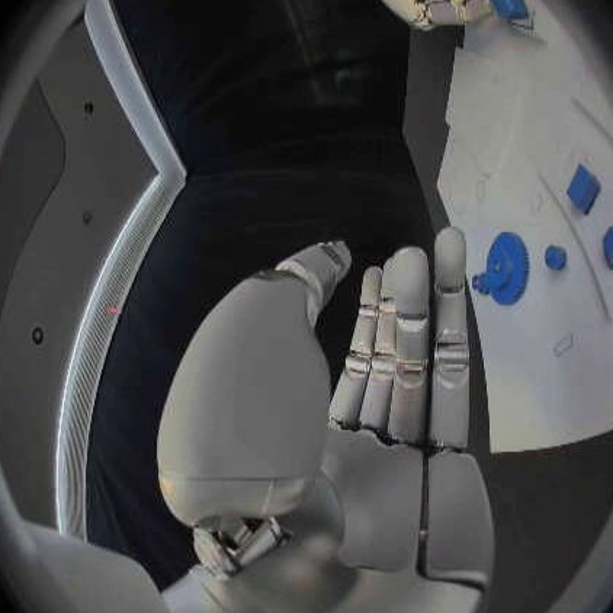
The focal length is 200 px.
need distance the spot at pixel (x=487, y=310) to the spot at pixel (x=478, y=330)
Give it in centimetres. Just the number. 3.1
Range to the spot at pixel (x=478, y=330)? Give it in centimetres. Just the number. 19.9
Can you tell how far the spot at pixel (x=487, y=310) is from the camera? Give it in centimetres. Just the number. 17.9
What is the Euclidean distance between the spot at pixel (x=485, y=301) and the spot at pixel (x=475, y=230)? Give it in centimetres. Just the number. 8.1
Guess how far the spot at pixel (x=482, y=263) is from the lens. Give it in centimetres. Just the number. 18.6
